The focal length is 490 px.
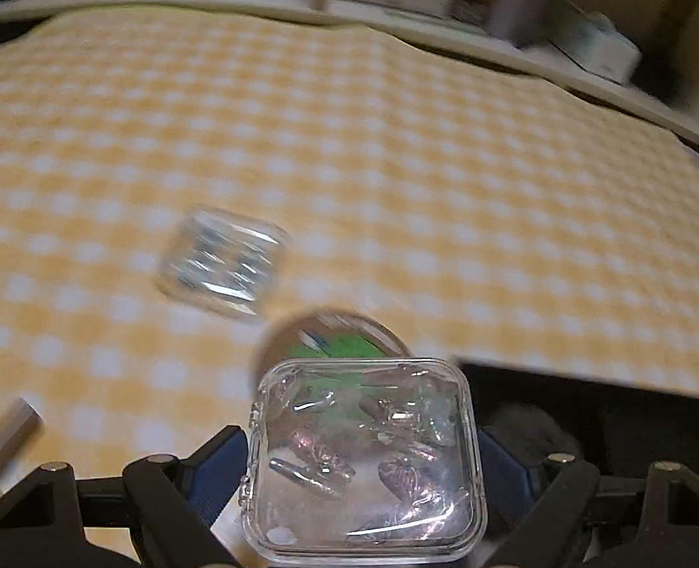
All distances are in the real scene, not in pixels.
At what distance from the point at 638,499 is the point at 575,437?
0.588 ft

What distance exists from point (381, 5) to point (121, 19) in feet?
1.205

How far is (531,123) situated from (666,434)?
404mm

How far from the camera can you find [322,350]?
28.6 centimetres

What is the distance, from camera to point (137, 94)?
0.414 metres

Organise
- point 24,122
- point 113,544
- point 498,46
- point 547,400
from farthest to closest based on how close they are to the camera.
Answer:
point 498,46
point 24,122
point 547,400
point 113,544

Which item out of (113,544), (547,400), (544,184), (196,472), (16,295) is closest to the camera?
(196,472)

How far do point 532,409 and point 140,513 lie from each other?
8.30 inches

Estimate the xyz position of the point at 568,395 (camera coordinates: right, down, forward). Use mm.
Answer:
(117, 58, 238)

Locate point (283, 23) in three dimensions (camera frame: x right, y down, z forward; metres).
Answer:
(-0.089, -0.348, 0.579)

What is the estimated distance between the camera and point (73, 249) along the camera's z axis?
295 millimetres

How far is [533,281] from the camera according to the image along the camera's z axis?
0.370m

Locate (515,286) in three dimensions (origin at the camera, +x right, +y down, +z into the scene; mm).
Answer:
(128, 1, 362)

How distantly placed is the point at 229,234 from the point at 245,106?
0.544 ft

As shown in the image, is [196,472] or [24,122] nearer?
[196,472]

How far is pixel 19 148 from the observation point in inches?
13.34

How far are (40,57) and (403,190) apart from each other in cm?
44.3

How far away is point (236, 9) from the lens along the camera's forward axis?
56.9 centimetres

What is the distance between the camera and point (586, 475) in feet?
0.288

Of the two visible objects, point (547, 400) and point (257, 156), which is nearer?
point (547, 400)

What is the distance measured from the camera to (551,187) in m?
0.456

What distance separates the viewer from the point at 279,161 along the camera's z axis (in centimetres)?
39.3

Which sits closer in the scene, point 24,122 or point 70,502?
point 70,502
